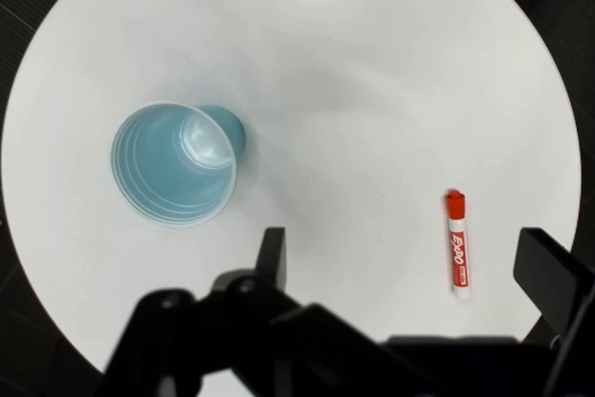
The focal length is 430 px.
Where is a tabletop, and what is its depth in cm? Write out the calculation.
Location: (346, 77)
Opposite edges: (2, 175), (580, 175)
Apparent span = 580 - 2 = 578 px
Real span ≈ 59.5 cm
Distance = focal length * real span / apparent span = 430 * 59.5 / 578 = 44.3 cm
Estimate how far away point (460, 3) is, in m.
0.381
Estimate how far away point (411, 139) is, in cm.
42.2
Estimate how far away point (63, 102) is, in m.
0.416
